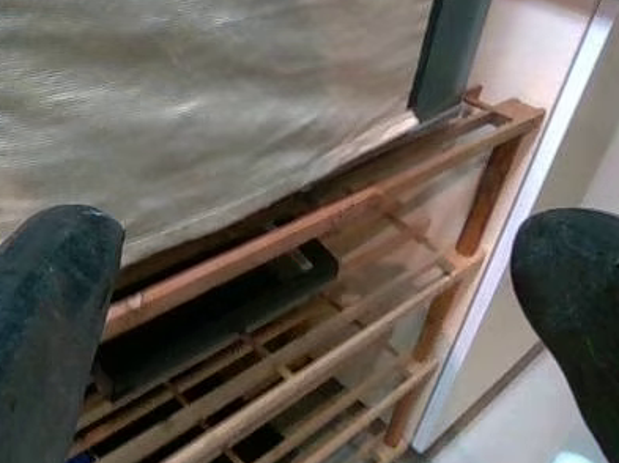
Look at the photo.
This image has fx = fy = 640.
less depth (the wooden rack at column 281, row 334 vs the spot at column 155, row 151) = the spot at column 155, row 151
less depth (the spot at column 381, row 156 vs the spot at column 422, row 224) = the spot at column 381, row 156
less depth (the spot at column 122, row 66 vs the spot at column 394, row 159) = the spot at column 122, row 66
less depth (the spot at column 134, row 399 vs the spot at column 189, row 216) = the spot at column 189, row 216
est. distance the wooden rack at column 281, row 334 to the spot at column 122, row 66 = 39.1 centimetres
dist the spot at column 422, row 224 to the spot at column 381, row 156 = 26.6 centimetres
